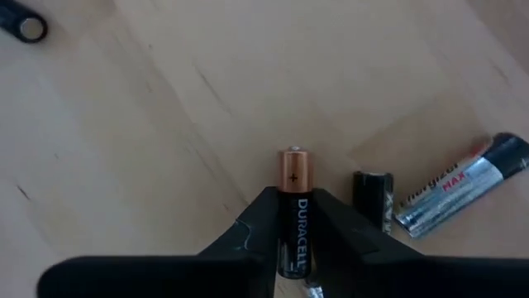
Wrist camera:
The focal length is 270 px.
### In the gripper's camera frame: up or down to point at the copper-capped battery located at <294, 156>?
up

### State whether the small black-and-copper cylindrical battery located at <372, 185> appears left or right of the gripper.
right

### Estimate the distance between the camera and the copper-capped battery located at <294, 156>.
about 0.092 meters

